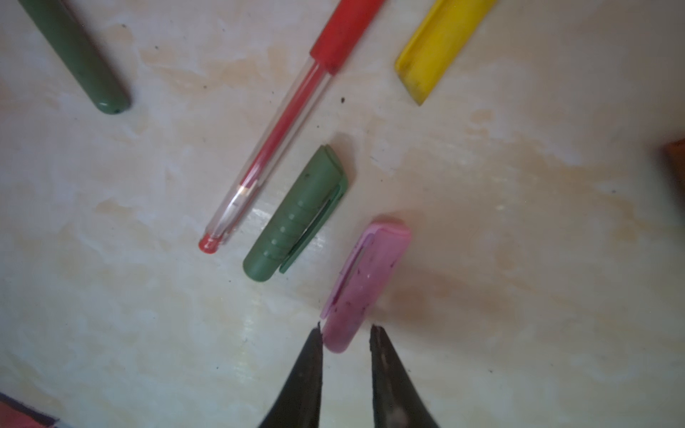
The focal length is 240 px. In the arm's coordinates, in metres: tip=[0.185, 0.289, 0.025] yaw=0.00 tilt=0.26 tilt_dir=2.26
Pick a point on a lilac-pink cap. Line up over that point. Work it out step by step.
Lilac-pink cap: pixel (365, 281)
Going straight down, the gripper lands at: (344, 333)
Gap right in the picture: about 0.008 m
Gap up in the picture: about 0.023 m
Picture right, in the arm's axes = (cos(yaw), sin(yaw)) = (cos(0.00), sin(0.00)) = (1.000, 0.000)
Picture up, in the arm's axes = (-sin(yaw), cos(yaw)) = (0.000, 1.000)
Move = gap right * picture right + gap up * picture up = 0.008 * (1.000, 0.000) + 0.023 * (0.000, 1.000) = (0.008, 0.023) m
New position = tip + move = (0.185, 0.289) + (0.008, 0.023) = (0.193, 0.312) m
Length of the move = sqrt(0.008^2 + 0.023^2) = 0.024 m
Lined up to begin with (within 0.02 m)? 0.024 >= 0.02, so no
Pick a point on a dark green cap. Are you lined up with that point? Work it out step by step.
Dark green cap: pixel (296, 219)
Going straight down, the gripper lands at: (344, 333)
Gap right in the picture: about -0.019 m
Gap up in the picture: about 0.045 m
Picture right, in the arm's axes = (cos(yaw), sin(yaw)) = (cos(0.00), sin(0.00)) = (1.000, 0.000)
Picture up, in the arm's axes = (-sin(yaw), cos(yaw)) = (0.000, 1.000)
Move = gap right * picture right + gap up * picture up = -0.019 * (1.000, 0.000) + 0.045 * (0.000, 1.000) = (-0.019, 0.045) m
New position = tip + move = (0.185, 0.289) + (-0.019, 0.045) = (0.166, 0.334) m
Length of the move = sqrt((-0.019)^2 + 0.045^2) = 0.049 m
Lined up (within 0.02 m)? 0.049 >= 0.02, so no
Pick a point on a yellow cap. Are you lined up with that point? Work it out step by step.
Yellow cap: pixel (442, 41)
Going straight down, the gripper lands at: (344, 333)
Gap right in the picture: about 0.028 m
Gap up in the picture: about 0.097 m
Picture right, in the arm's axes = (cos(yaw), sin(yaw)) = (cos(0.00), sin(0.00)) = (1.000, 0.000)
Picture up, in the arm's axes = (-sin(yaw), cos(yaw)) = (0.000, 1.000)
Move = gap right * picture right + gap up * picture up = 0.028 * (1.000, 0.000) + 0.097 * (0.000, 1.000) = (0.028, 0.097) m
New position = tip + move = (0.185, 0.289) + (0.028, 0.097) = (0.213, 0.386) m
Length of the move = sqrt(0.028^2 + 0.097^2) = 0.101 m
Lined up (within 0.02 m)? 0.101 >= 0.02, so no
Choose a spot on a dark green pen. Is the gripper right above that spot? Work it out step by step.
Dark green pen: pixel (77, 55)
Going straight down, the gripper lands at: (344, 333)
Gap right in the picture: about -0.100 m
Gap up in the picture: about 0.099 m
Picture right, in the arm's axes = (cos(yaw), sin(yaw)) = (cos(0.00), sin(0.00)) = (1.000, 0.000)
Picture up, in the arm's axes = (-sin(yaw), cos(yaw)) = (0.000, 1.000)
Move = gap right * picture right + gap up * picture up = -0.100 * (1.000, 0.000) + 0.099 * (0.000, 1.000) = (-0.100, 0.099) m
New position = tip + move = (0.185, 0.289) + (-0.100, 0.099) = (0.085, 0.388) m
Length of the move = sqrt((-0.100)^2 + 0.099^2) = 0.141 m
Lined up (within 0.02 m)? 0.141 >= 0.02, so no
